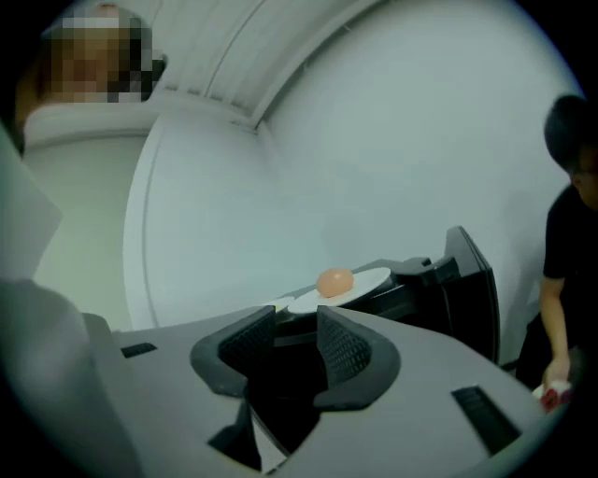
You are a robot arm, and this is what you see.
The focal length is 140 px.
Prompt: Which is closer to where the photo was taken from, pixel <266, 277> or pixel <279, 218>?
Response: Pixel <266, 277>.

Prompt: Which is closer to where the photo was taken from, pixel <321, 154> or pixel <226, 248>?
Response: Pixel <226, 248>.

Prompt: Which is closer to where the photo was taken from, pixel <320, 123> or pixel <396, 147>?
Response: Pixel <396, 147>.

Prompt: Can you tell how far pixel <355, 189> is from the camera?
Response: 79.3 centimeters.

